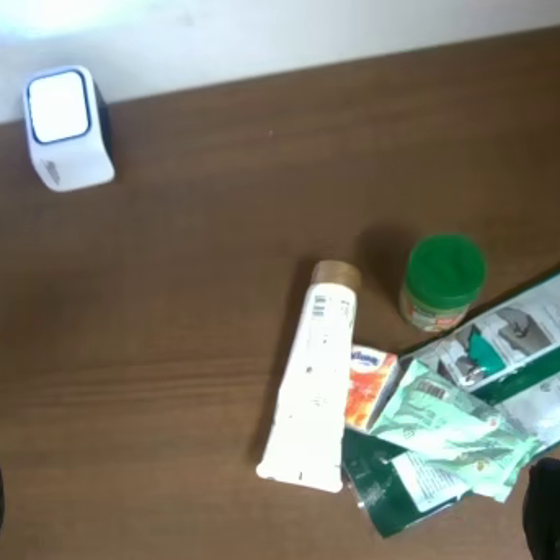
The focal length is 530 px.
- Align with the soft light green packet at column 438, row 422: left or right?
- right
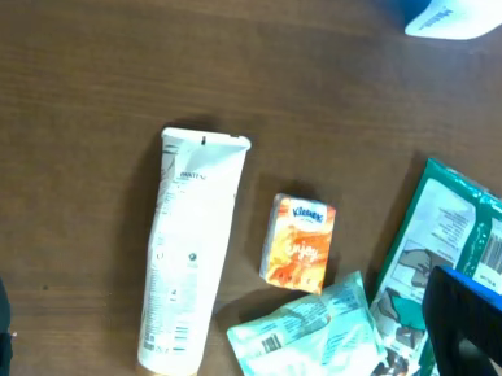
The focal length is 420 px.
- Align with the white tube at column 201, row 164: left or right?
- left
